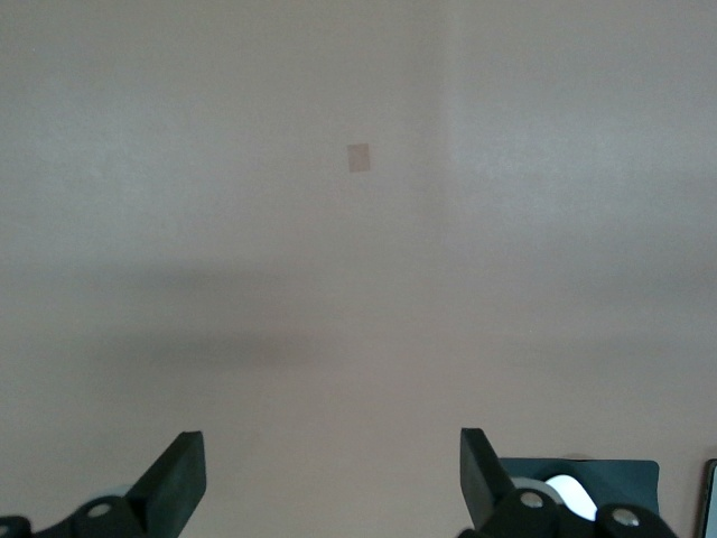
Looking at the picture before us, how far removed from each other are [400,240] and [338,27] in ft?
0.78

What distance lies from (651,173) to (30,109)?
0.69 m

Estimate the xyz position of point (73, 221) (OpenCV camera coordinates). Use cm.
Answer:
(-33.1, -6.0, 49.3)

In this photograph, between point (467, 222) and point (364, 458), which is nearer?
point (467, 222)

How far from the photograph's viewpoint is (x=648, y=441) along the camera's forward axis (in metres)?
0.52

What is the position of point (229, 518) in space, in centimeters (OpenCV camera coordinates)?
(-16.7, 30.7, 54.0)

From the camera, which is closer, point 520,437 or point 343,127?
point 343,127

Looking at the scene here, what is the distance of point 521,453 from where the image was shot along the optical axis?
527mm

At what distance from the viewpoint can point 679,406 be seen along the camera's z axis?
517 millimetres

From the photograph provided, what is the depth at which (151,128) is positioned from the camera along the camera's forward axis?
47.9cm

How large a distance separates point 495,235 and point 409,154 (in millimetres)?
134

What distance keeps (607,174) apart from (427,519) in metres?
0.47

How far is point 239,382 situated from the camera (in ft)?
1.70

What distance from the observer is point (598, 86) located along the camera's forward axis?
1.544ft

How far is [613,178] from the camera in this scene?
483mm

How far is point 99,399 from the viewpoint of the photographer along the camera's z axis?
52.1 cm

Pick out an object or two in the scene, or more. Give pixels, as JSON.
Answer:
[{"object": "mouse", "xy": [565, 493]}]
